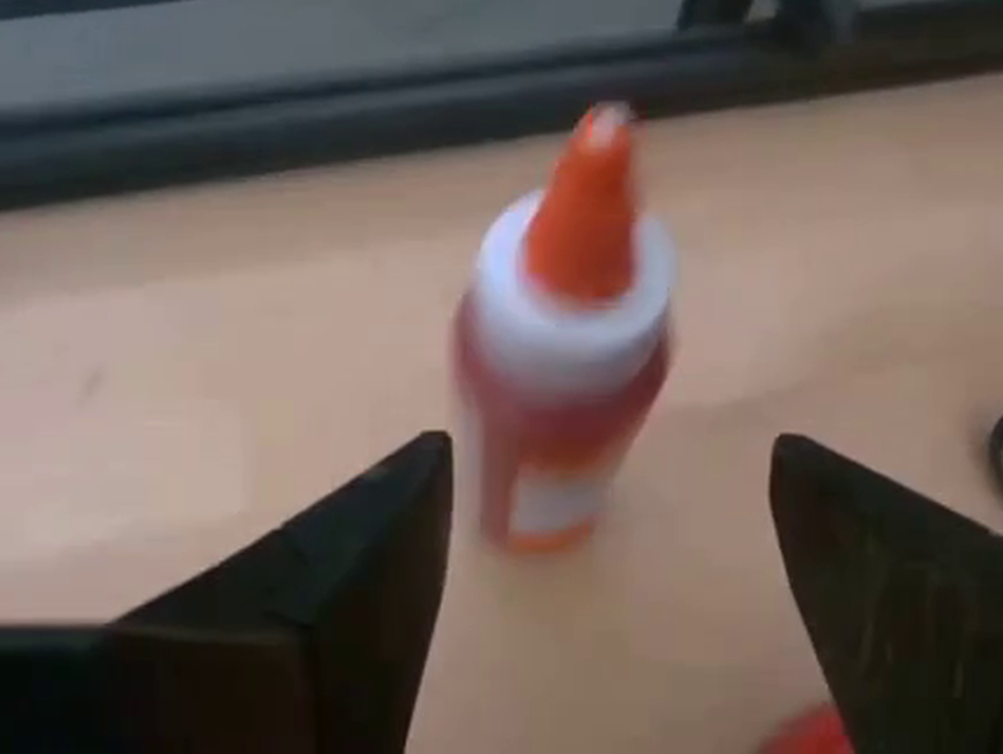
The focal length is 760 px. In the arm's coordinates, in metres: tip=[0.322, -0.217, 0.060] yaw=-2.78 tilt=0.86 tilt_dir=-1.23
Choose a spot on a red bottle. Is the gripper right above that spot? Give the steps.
Red bottle: pixel (567, 346)
Where the gripper would land: (590, 568)
Error right in the image ≈ -0.010 m
Error up in the image ≈ 0.011 m
Image right, in the arm's axes = (cos(yaw), sin(yaw)) = (cos(-2.78), sin(-2.78)) = (-0.935, -0.354)
Image up, in the arm's axes = (-sin(yaw), cos(yaw)) = (0.354, -0.935)
Move = error right × image right + error up × image up = -0.010 × (-0.935, -0.354) + 0.011 × (0.354, -0.935) = (0.013, -0.007) m
Goal = tip + move = (0.322, -0.217) + (0.013, -0.007) = (0.335, -0.224) m
Length of the move = √(0.013² + (-0.007)²) = 0.015 m
Lined up (within 0.02 m)? 0.015 < 0.02, so yes
